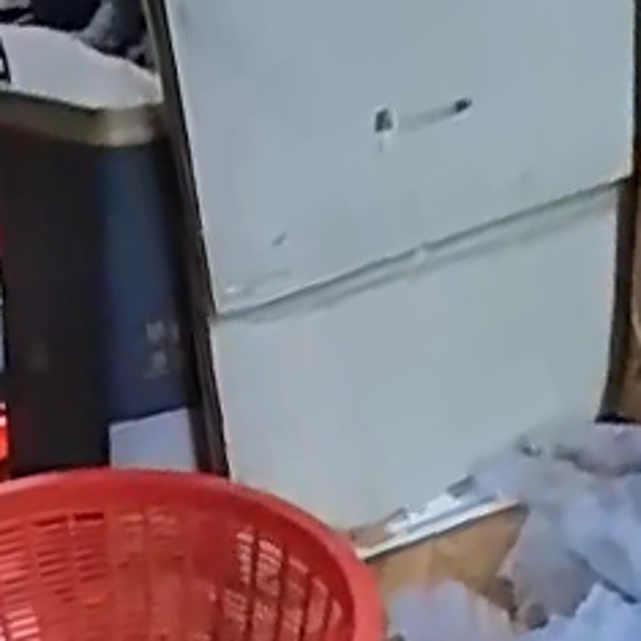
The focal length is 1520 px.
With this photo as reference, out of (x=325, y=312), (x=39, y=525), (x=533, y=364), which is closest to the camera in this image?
(x=39, y=525)

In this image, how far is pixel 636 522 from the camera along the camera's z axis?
56.9 cm

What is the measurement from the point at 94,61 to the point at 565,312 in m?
0.236

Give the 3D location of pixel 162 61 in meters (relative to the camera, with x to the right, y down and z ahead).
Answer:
(-0.055, -0.089, 0.525)

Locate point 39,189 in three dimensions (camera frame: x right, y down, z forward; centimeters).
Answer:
(-11.1, -5.2, 59.6)

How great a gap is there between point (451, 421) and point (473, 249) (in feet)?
0.249

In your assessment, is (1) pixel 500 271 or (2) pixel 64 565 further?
(1) pixel 500 271

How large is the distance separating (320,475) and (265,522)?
100mm

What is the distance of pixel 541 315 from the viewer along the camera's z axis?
2.172 feet

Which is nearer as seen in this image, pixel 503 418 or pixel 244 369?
pixel 244 369

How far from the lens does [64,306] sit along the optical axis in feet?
2.066

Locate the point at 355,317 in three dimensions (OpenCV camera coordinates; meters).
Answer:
(0.014, -0.001, 0.613)

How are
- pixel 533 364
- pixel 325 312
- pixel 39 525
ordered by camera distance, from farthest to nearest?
pixel 533 364
pixel 325 312
pixel 39 525

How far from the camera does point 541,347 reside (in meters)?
0.668

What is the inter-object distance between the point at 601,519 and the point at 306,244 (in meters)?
0.153

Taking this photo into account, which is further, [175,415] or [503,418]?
[503,418]

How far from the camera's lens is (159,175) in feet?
1.824

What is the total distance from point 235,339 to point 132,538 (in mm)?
85

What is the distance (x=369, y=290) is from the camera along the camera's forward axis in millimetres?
610

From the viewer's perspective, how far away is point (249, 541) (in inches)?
20.98

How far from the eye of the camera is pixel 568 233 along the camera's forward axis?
2.161 ft

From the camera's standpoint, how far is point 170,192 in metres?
0.551
